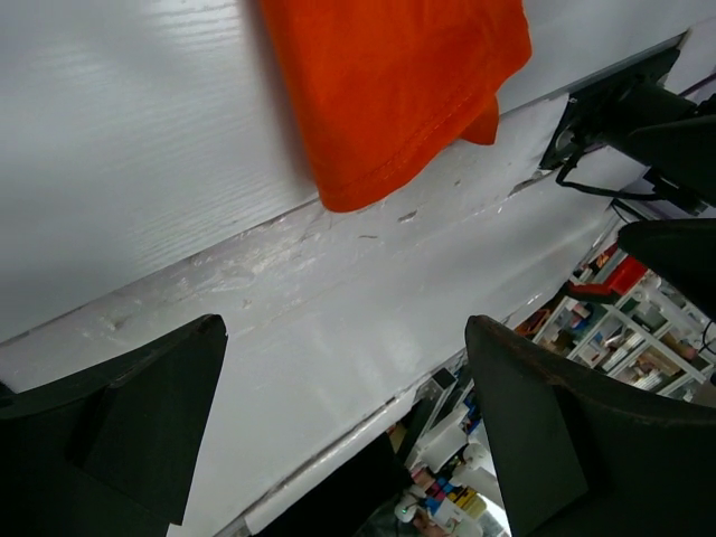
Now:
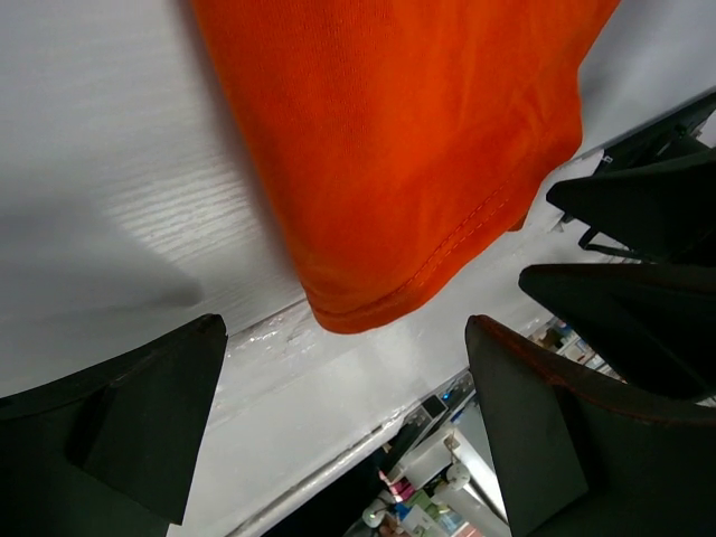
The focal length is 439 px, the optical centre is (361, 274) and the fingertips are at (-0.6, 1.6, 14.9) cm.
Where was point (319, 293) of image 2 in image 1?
[324, 166]
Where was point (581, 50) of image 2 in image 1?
out of view
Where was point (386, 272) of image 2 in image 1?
[377, 145]
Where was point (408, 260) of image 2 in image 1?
[394, 137]
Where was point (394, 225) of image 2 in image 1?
[379, 106]
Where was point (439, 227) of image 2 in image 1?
[416, 114]
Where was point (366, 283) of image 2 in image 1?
[362, 152]
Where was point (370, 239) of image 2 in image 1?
[362, 113]
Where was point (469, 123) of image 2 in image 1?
[432, 29]
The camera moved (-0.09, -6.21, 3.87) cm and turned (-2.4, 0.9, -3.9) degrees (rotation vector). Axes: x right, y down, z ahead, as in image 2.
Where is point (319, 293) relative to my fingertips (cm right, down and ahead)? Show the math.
Match in image 1: (324, 166)
Lens distortion: small
Corrected for the turn = (324, 166) rotated by (2.4, -0.9, 3.9) degrees = (325, 144)
Shift in y = 144 − 293 = -149 px
Pixels from centre = 144 − 274 = -130 px
Depth = (focal length × move down − pixels from centre × move ahead) / shift = (439 × (-6.21) − (-130) × 3.87) / (-149) = (-2726.19 − (-503.1)) / (-149) = -2223.09 / (-149) = 14.9 cm
Right of the camera = (x − centre x) × depth / focal length = (319 − 361) × 14.9 / 439 = -1.4 cm
Down from the camera = (y − centre y) × depth / focal length = (293 − 274) × 14.9 / 439 = 0.6 cm
Offset = (right, down, depth) − fingertips = (-1.4, 0.6, 14.9) − (-0.6, 1.6, 14.9) = (-0.8, -1.0, 0.0) cm
If I closed now, would that point be between the fingertips? maybe
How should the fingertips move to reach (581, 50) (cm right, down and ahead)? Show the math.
Match in image 1: out of view, so can't triangulate
Estimated depth ≈ 16.6 cm
Right of the camera ≈ 8.4 cm
Down from the camera ≈ -8.6 cm
Offset = (right, down, depth) − fingertips = (8.4, -8.6, 16.6) − (-0.6, 1.6, 14.9) = (9.0, -10.2, 1.7) cm
If I closed now, would that point be between the fingertips? no
